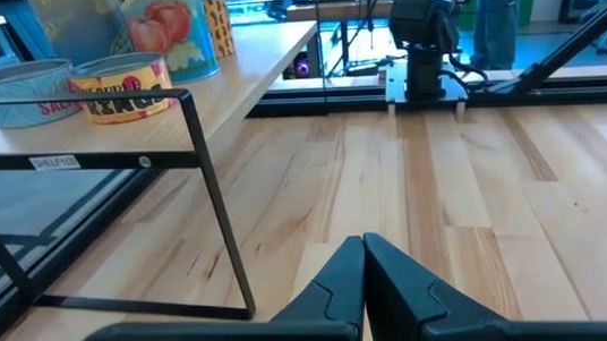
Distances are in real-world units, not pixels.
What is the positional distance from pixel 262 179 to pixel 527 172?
0.31m

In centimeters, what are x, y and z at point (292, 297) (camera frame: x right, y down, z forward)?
(-0.8, 10.3, 29.4)

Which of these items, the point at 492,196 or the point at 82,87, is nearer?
the point at 82,87

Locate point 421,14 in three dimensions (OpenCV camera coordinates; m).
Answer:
(0.164, -0.216, 0.505)

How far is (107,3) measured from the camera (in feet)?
1.07

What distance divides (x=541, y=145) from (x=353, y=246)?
0.46 metres

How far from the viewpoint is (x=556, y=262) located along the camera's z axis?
0.29 m

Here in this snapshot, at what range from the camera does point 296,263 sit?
32.6 cm

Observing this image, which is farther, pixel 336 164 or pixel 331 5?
pixel 331 5

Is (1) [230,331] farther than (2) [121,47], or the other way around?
(2) [121,47]

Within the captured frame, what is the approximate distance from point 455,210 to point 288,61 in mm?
232

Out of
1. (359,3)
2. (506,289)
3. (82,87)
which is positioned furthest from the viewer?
(359,3)

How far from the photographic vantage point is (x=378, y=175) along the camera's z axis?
43.4 centimetres

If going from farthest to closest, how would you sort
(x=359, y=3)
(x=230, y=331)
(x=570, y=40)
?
(x=359, y=3) > (x=570, y=40) > (x=230, y=331)

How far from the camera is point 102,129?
25.4 cm

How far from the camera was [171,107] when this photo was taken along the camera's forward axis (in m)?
0.28

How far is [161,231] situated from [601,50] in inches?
155.65

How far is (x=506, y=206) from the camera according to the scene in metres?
0.35

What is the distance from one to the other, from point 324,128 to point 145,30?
1.011 feet

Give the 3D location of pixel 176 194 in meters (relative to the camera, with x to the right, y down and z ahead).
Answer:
(-0.153, 0.029, 0.452)

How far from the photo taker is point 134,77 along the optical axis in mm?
253

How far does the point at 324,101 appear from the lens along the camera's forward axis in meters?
0.61

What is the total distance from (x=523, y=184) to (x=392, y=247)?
0.36 meters
